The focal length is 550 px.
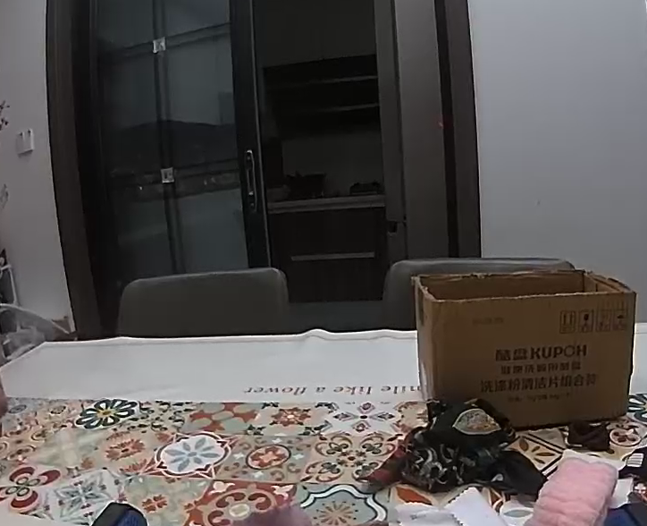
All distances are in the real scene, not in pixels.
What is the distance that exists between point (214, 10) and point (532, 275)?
5.407 ft

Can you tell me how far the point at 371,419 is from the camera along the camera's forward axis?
62.8 cm

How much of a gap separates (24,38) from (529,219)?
6.760ft

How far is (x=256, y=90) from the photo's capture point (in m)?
1.856

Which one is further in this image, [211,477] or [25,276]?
[25,276]

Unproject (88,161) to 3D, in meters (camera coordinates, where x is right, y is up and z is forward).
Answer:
(-0.946, 0.433, 2.063)

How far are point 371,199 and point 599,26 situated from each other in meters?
2.273

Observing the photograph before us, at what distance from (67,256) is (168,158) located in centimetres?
56.4

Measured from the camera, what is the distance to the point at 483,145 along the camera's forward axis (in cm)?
162.7

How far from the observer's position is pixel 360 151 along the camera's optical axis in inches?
156.27

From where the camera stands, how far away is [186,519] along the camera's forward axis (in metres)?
0.457

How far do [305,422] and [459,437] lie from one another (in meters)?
0.228

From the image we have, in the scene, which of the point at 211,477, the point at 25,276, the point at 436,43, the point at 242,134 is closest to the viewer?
the point at 211,477

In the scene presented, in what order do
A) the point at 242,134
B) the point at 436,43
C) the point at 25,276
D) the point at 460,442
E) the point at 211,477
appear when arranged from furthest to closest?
the point at 25,276 > the point at 242,134 > the point at 436,43 > the point at 211,477 > the point at 460,442

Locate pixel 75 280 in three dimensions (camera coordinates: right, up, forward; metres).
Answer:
(-1.003, -0.041, 2.066)

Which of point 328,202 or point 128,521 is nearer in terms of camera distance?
point 128,521

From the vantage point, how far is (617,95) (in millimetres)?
1493

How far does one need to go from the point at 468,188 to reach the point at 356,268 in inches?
84.53

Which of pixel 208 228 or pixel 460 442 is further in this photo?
pixel 208 228

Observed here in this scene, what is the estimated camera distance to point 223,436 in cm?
62.1

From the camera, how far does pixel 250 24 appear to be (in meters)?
1.816

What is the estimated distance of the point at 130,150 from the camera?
2.024 m

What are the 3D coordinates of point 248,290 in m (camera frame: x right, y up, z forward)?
(-0.145, -0.051, 1.060)
